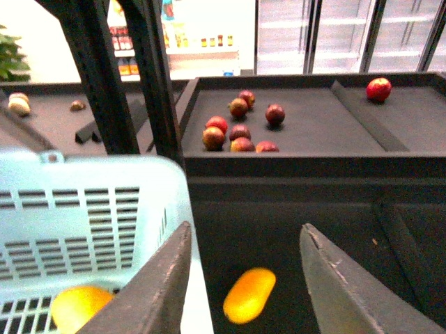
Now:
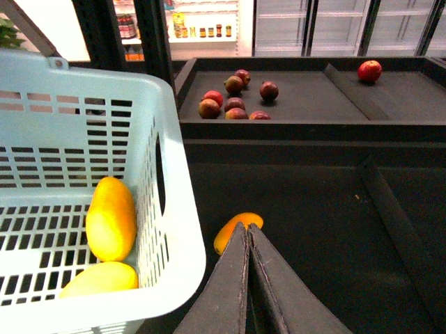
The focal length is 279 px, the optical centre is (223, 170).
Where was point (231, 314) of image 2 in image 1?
on the gripper
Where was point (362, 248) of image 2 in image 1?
hidden
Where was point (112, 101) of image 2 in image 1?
[116, 189]
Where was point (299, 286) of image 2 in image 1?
on the gripper
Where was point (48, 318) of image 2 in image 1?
out of view
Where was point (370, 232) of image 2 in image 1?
[391, 286]
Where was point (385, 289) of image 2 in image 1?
out of view
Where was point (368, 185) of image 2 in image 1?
[386, 227]
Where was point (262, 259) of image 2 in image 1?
on the gripper
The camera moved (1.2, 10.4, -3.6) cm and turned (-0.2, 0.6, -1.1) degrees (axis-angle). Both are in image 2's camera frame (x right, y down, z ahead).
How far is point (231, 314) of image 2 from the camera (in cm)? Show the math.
Same point in image 1: it moves with the camera, so can't triangulate
Depth by eye ≈ 6.0 cm
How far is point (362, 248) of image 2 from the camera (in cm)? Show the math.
Same point in image 1: hidden, so can't triangulate
Depth by eye ≈ 56.2 cm
